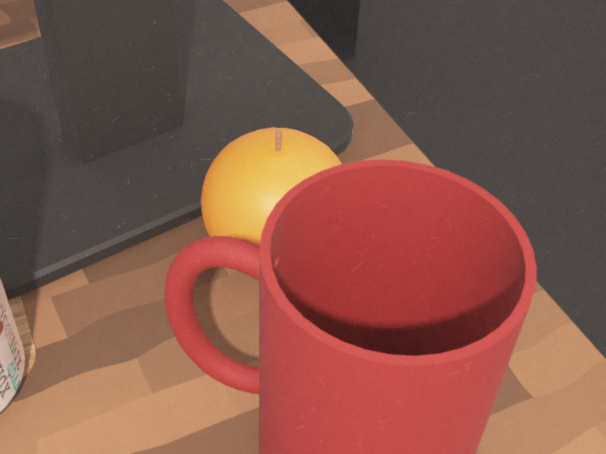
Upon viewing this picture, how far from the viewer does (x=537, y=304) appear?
0.381 meters

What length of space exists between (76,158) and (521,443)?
245 millimetres

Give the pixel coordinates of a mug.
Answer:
(376, 293)

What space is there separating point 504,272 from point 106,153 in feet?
0.752

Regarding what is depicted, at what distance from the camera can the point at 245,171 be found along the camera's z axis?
34.9 cm

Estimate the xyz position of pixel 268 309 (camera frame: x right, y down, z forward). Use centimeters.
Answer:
(-1.0, 2.3, 24.0)

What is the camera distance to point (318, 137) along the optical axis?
438mm

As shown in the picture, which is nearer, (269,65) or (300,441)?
(300,441)

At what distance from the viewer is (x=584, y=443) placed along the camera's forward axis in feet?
1.093

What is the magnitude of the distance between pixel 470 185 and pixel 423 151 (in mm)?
1623

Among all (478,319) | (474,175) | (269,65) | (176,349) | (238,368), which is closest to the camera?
(478,319)

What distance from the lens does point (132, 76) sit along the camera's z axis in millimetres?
401

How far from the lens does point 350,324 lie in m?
0.330

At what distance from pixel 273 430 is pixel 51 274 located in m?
0.144

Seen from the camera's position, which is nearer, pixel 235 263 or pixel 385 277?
pixel 235 263

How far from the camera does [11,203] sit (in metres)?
0.397

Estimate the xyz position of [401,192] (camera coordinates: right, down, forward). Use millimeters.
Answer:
(32, -11, 279)

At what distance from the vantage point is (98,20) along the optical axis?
37.1cm
